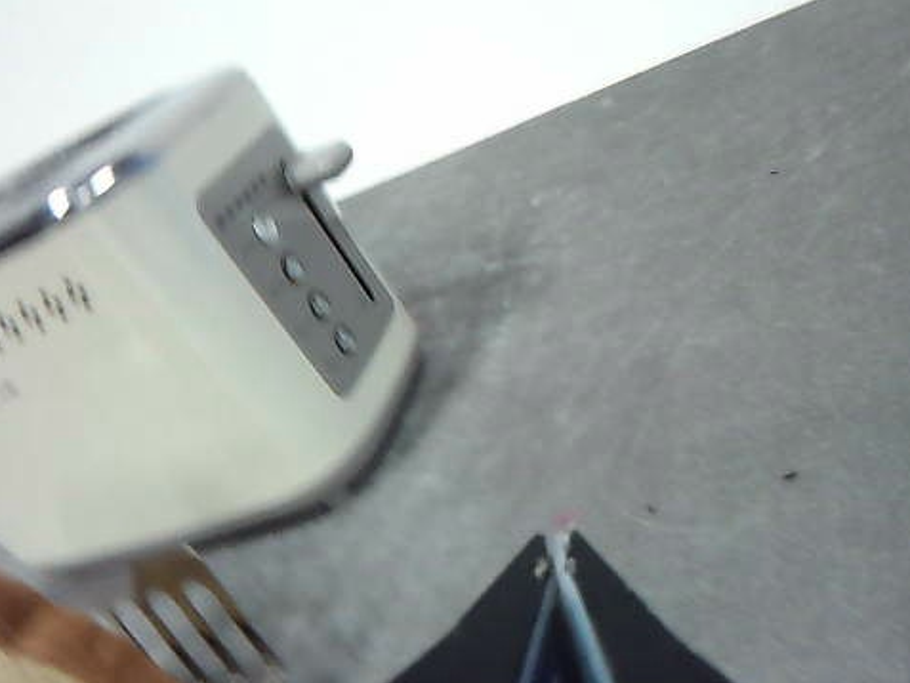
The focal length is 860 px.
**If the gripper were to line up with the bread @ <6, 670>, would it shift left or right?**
left

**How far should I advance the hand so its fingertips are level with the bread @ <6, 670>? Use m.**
0.10

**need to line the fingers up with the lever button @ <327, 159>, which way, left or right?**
left

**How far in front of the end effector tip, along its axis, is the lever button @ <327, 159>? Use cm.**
30

